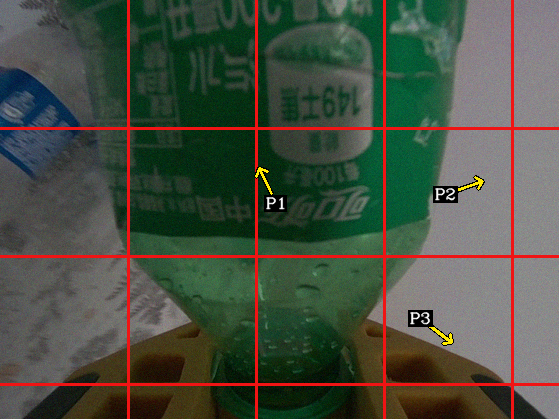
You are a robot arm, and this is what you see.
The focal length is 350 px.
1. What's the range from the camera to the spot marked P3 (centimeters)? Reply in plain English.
The scene depth at the spot marked P3 is 63.4 cm.
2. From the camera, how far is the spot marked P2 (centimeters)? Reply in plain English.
The spot marked P2 has a depth from the camera of 61.5 cm.
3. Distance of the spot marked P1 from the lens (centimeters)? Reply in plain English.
The depth of the spot marked P1 is 5.1 cm.
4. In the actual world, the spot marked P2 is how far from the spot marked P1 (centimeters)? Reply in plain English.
From the spot marked P2 to the spot marked P1 it is 67.4 cm.
